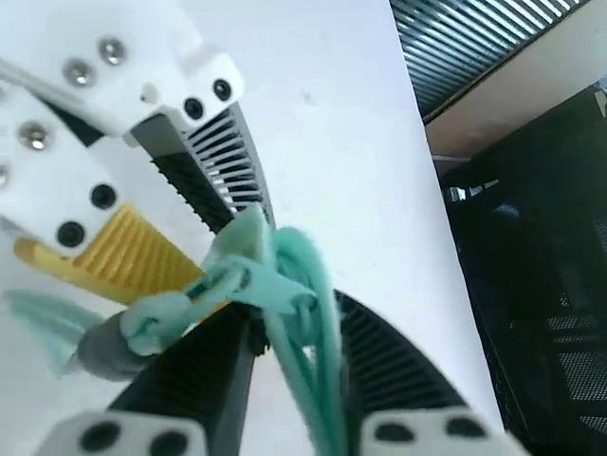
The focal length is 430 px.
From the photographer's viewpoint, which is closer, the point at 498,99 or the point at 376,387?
the point at 376,387

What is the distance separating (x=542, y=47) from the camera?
94.3 cm

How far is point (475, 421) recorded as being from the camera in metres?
0.079

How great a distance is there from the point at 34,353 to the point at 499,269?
59.1 centimetres

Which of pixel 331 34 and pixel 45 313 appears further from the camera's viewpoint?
pixel 331 34

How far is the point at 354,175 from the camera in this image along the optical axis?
1.467ft

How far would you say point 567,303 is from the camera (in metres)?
0.543

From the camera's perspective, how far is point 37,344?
24.7cm

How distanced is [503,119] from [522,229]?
0.772 metres

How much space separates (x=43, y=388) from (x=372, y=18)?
512 mm

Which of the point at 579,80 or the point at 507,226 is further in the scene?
the point at 579,80

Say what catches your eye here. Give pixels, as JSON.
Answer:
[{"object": "ribbed panel", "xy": [475, 37]}]

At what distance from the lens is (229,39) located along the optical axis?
390mm

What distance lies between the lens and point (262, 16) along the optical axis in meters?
0.423

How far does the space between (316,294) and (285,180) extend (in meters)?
0.277

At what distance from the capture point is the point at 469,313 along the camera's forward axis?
507 millimetres

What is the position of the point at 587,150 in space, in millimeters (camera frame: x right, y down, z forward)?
(336, -95, 527)

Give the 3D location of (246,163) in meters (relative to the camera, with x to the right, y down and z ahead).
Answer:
(-0.028, -0.026, 0.175)
